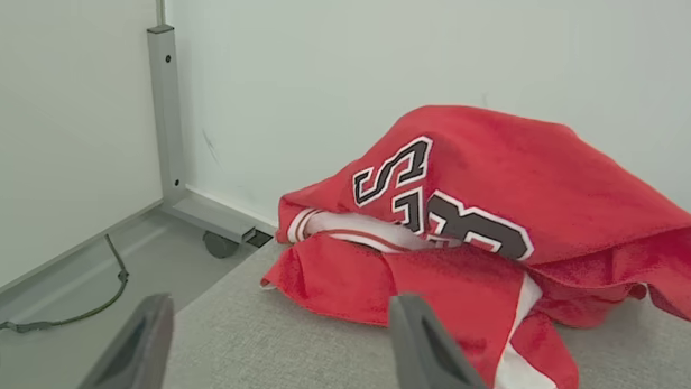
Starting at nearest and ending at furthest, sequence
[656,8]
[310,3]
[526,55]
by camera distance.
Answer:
[656,8] < [526,55] < [310,3]

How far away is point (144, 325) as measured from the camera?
0.298 ft

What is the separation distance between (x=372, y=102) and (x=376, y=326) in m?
0.460

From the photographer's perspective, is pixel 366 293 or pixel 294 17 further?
pixel 294 17

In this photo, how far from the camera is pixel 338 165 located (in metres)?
0.813

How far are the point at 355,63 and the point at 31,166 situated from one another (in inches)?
17.45

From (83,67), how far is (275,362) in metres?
0.564

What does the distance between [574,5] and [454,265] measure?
404 millimetres

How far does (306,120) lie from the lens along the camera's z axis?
0.809 m

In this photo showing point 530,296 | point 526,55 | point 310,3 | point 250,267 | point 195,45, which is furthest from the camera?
point 195,45

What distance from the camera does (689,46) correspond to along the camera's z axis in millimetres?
581

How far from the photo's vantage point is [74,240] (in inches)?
30.31

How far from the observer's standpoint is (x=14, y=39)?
1.995 feet

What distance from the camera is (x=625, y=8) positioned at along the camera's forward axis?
59.4 cm

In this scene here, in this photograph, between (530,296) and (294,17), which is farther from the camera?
(294,17)

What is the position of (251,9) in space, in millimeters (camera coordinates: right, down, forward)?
(-132, -257, 781)

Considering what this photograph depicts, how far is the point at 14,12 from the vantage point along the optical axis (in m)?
0.600

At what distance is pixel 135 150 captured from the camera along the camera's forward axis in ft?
2.720

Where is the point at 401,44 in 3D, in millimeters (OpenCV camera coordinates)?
(65, -182, 707)

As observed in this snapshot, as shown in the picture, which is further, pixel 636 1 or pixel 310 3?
pixel 310 3

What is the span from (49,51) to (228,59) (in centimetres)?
25.9

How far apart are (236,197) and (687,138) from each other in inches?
24.69

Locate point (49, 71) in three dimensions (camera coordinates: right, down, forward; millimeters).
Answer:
(-370, -156, 661)
